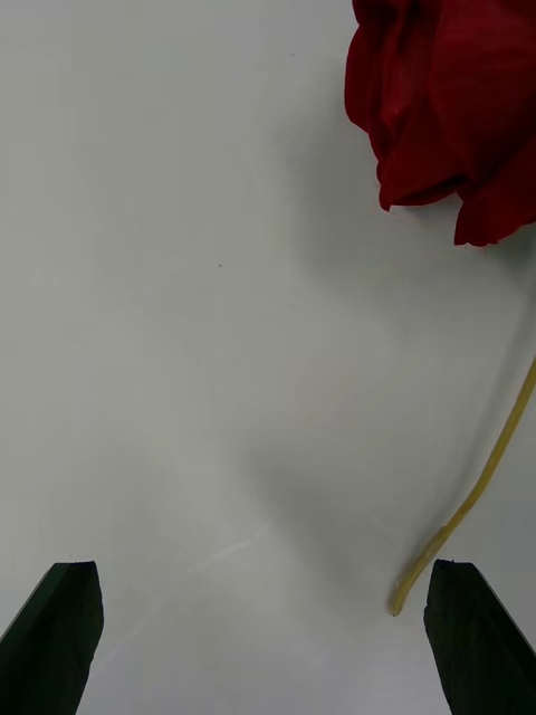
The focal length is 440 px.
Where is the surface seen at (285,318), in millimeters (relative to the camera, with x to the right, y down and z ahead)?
(7, -14, 161)

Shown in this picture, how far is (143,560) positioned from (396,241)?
156 millimetres

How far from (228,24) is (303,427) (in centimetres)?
15.1

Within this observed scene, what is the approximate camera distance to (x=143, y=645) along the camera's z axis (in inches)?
6.95

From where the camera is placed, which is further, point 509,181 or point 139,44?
point 139,44

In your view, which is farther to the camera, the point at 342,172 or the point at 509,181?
the point at 342,172

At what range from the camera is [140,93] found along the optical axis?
0.166 m

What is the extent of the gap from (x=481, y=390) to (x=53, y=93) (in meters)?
0.198

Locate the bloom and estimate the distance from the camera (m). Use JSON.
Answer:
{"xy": [448, 106], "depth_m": 0.097}

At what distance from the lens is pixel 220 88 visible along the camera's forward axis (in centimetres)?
16.1

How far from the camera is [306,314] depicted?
0.160 meters

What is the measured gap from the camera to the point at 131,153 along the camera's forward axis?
0.167 m

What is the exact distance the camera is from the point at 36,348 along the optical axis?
0.178 m

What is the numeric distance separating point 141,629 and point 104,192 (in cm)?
17.6

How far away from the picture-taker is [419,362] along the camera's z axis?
0.154 meters

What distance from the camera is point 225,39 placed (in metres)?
0.159

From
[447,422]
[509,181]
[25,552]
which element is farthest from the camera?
[25,552]

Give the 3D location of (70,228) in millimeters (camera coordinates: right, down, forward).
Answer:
(-77, -51, 173)
